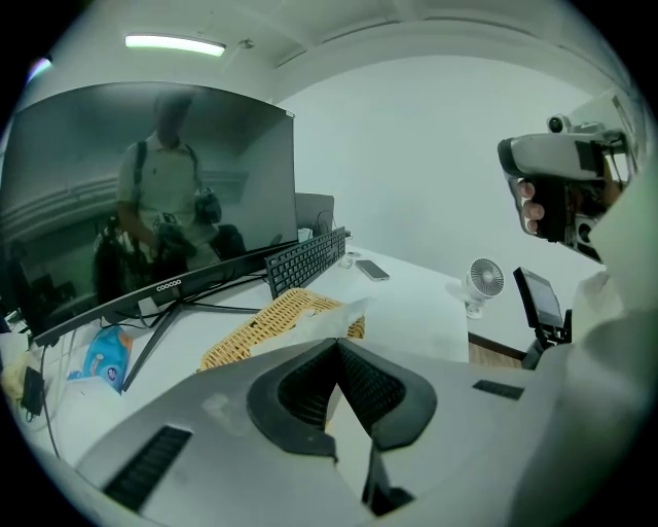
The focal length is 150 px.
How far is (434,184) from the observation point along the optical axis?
0.543 m

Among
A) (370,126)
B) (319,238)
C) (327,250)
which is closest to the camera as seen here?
(319,238)

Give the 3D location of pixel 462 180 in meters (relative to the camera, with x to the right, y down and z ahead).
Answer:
(0.529, -0.332, 0.472)

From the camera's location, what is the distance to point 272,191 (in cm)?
32.3

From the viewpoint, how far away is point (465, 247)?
53.8 centimetres

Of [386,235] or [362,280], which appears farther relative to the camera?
[386,235]

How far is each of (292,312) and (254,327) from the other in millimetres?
54

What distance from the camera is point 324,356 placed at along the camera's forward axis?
8.9 centimetres

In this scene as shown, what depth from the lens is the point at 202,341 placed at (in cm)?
21.5

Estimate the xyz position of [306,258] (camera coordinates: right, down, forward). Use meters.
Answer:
(-0.067, -0.011, 0.419)

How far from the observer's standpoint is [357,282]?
0.484 metres

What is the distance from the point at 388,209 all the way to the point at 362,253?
0.808 ft

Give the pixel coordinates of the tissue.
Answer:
(331,320)

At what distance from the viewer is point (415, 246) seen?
666mm

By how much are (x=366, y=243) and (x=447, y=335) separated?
593 mm

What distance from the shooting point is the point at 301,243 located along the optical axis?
395 millimetres

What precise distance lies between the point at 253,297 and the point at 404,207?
2.267 ft

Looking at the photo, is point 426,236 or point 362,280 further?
point 426,236
